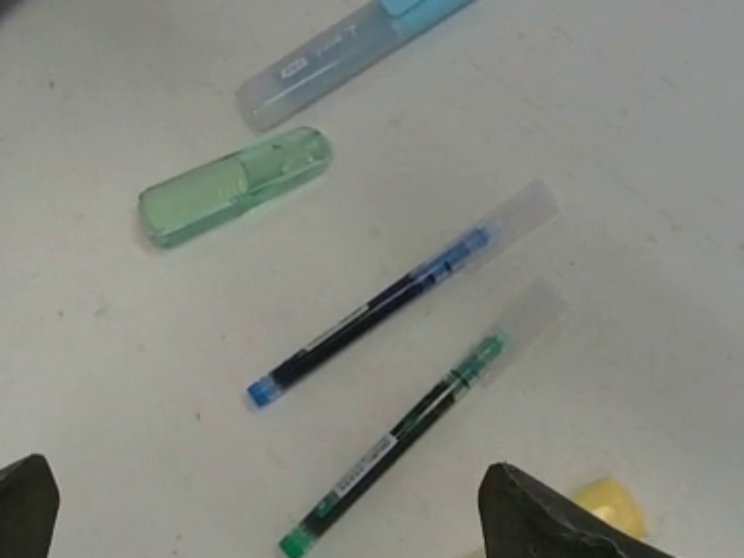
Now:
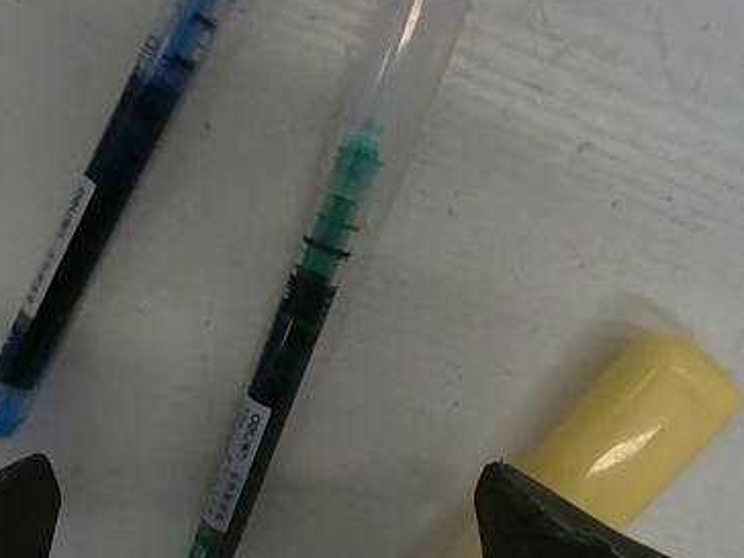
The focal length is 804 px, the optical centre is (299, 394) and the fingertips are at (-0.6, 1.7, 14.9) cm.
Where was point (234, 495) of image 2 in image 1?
[356, 478]
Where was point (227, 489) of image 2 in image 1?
[354, 474]
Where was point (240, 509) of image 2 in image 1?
[356, 488]
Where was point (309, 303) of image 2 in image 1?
[441, 399]
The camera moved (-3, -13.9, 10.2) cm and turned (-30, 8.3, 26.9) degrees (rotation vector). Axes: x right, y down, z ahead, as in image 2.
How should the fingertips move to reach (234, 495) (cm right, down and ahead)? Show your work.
In image 1: (356, 478)
Lens distortion: small
Corrected for the turn = (356, 478) rotated by (30, -8.3, -26.9) degrees = (170, 41)
Shift in y = 41 - 495 = -454 px
Pixels from centre = 41 - 394 = -353 px
Depth = (focal length * move down - pixels from centre * move ahead) / shift = (804 * (-13.9) - (-353) * 10.2) / (-454) = (-11175.6 - (-3600.6)) / (-454) = -7575 / (-454) = 16.7 cm
Right of the camera = (x - centre x) * depth / focal length = (234 - 299) * 16.7 / 804 = -1.4 cm
Down from the camera = (y - centre y) * depth / focal length = (495 - 394) * 16.7 / 804 = 2.1 cm
Offset = (right, down, depth) - fingertips = (-1.4, 2.1, 16.7) - (-0.6, 1.7, 14.9) = (-0.8, 0.4, 1.8) cm
Would closing now pinch that exact spot? maybe
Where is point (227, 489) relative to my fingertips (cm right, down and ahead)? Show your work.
In image 1: (354, 474)
Lens distortion: small
Corrected for the turn = (354, 474) rotated by (30, -8.3, -26.9) degrees = (166, 38)
Shift in y = 38 - 489 = -451 px
Pixels from centre = 38 - 394 = -356 px
Depth = (focal length * move down - pixels from centre * move ahead) / shift = (804 * (-13.9) - (-356) * 10.2) / (-451) = (-11175.6 - (-3631.2)) / (-451) = -7544.4 / (-451) = 16.7 cm
Right of the camera = (x - centre x) * depth / focal length = (227 - 299) * 16.7 / 804 = -1.5 cm
Down from the camera = (y - centre y) * depth / focal length = (489 - 394) * 16.7 / 804 = 2.0 cm
Offset = (right, down, depth) - fingertips = (-1.5, 2.0, 16.7) - (-0.6, 1.7, 14.9) = (-0.9, 0.3, 1.8) cm
Would closing now pinch that exact spot? maybe
